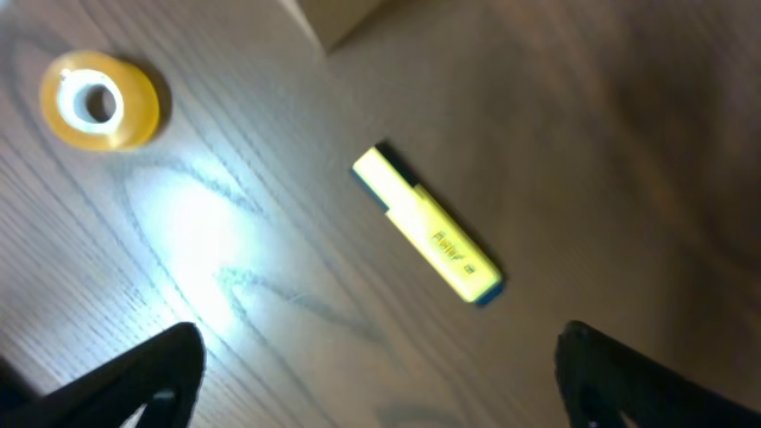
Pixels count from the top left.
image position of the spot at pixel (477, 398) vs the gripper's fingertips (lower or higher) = Lower.
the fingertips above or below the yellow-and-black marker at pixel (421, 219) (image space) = Below.
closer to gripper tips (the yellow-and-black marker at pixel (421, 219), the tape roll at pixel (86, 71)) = The yellow-and-black marker.
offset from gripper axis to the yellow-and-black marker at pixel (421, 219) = Right: 25 mm, then down: 24 mm.
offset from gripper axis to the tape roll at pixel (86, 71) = Left: 162 mm, then up: 54 mm.
